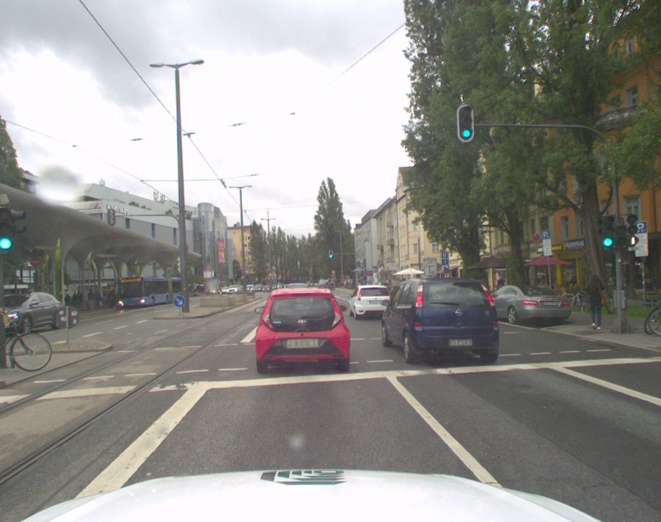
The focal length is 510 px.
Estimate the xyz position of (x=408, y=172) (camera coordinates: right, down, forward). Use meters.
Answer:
(5.92, -6.77, 40.56)

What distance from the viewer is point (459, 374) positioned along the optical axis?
8596 mm

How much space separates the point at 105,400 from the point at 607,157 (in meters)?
13.7

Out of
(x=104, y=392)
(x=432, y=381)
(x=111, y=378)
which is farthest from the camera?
(x=111, y=378)

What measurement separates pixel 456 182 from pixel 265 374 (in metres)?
25.6

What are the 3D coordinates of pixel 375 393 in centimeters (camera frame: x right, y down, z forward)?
(58, 180, 699)

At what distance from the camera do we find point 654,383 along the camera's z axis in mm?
7632

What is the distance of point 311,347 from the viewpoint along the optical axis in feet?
26.9

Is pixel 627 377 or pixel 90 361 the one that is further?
pixel 90 361

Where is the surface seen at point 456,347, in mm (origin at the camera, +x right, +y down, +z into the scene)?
(2130, 1487, 8925)

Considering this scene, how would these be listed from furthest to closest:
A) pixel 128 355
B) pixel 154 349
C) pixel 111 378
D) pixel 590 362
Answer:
pixel 154 349 > pixel 128 355 > pixel 590 362 > pixel 111 378

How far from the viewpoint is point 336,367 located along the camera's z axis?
9098mm

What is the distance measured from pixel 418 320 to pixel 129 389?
4.89 meters

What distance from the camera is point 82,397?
6785 millimetres

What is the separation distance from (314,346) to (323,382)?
0.65m

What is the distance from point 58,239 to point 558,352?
36.0m

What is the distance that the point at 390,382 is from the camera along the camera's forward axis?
7.57 metres

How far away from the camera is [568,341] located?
1286 centimetres

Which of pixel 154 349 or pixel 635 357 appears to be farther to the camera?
pixel 154 349

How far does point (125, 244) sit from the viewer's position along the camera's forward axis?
48.2 meters

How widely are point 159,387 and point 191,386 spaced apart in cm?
48

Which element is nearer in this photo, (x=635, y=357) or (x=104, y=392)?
(x=104, y=392)

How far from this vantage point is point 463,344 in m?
8.99
